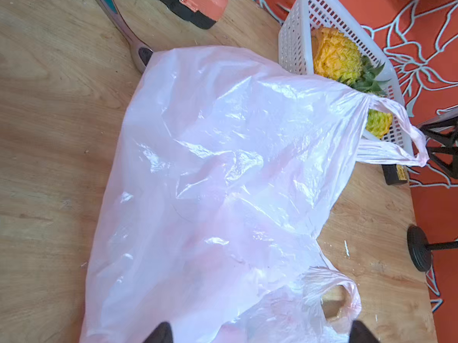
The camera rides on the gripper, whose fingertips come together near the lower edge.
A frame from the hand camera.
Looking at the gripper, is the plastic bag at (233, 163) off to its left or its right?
left
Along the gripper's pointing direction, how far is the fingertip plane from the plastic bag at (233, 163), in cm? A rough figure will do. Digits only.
21
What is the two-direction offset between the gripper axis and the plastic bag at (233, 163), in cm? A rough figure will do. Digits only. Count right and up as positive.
(-3, -2)
